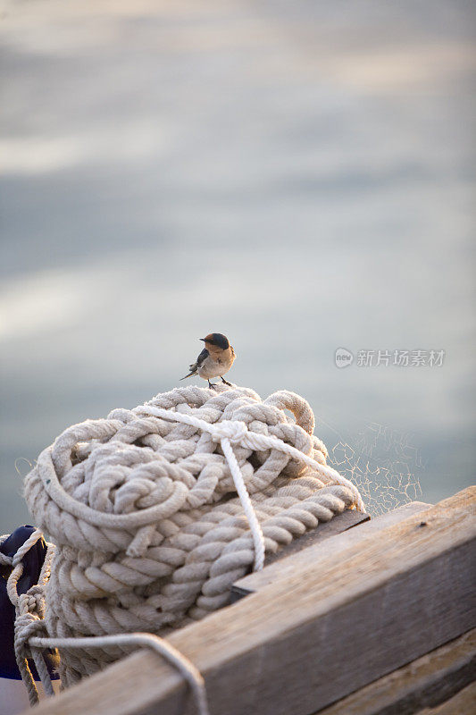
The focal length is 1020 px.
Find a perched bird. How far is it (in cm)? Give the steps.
Position in the image: (213, 358)
Edges: (203, 378), (225, 336)
Size in the image = sqrt((225 - 203)^2 + (378 - 336)^2) = 47 px
Actual size ≈ 10.0 cm
Depth = focal length * actual size / size in the image = 1020 * 10.0 / 47 = 217.0 cm
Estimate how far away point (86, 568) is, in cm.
97.3
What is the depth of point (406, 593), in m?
0.855
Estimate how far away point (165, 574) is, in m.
0.951
